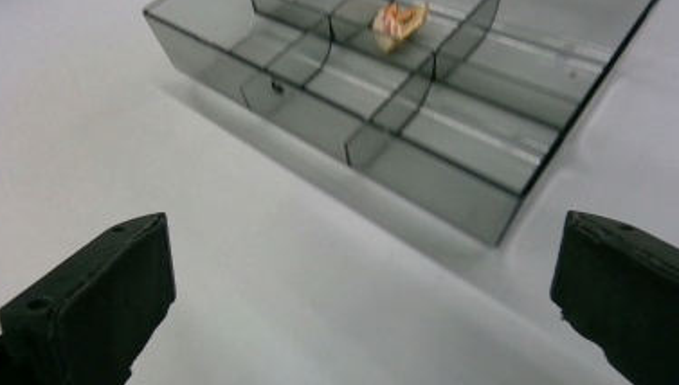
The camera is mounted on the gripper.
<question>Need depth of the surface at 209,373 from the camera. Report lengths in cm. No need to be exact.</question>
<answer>Approximately 13 cm.</answer>
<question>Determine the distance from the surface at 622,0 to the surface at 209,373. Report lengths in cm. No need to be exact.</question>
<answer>Looks like 26 cm.</answer>
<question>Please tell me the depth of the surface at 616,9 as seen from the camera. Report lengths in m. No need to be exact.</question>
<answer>The camera is 0.20 m from the surface at 616,9.</answer>
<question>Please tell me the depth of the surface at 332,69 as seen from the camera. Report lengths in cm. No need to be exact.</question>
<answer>Close to 20 cm.</answer>
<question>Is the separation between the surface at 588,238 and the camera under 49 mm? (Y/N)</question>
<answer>N</answer>
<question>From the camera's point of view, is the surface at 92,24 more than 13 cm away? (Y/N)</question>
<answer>Y</answer>
